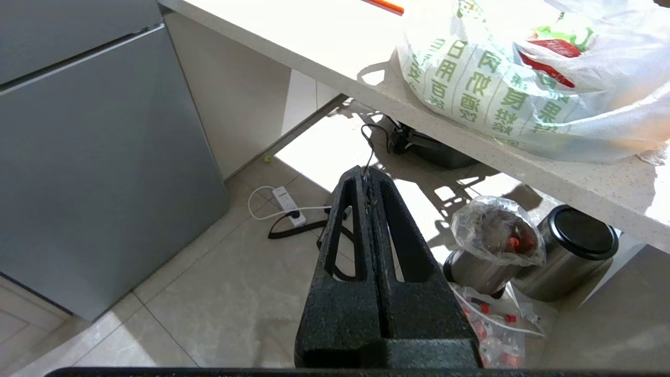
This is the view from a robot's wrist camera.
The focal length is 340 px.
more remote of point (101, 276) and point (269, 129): point (269, 129)
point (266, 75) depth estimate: 132 cm
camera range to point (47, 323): 115 cm
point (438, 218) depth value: 141 cm
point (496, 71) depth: 41 cm
